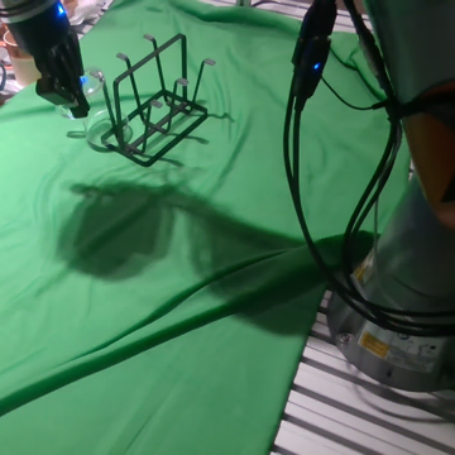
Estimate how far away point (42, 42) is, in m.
0.723
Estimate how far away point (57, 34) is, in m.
0.726
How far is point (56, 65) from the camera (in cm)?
75.8
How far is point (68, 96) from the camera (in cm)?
78.3
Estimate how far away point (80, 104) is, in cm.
81.8
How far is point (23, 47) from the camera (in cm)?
73.6
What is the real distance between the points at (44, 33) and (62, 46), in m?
0.061
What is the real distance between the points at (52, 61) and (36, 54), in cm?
2.3
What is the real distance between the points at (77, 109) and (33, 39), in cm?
12.6
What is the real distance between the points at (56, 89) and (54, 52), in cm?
5.0
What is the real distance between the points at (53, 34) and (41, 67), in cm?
4.8
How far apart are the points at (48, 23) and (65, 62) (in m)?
0.063
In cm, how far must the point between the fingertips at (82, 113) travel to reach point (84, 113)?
2.0
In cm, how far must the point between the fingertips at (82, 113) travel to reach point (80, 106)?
2.8
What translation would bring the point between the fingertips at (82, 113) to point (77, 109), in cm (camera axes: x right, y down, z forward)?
-0.4, 0.0, -2.9
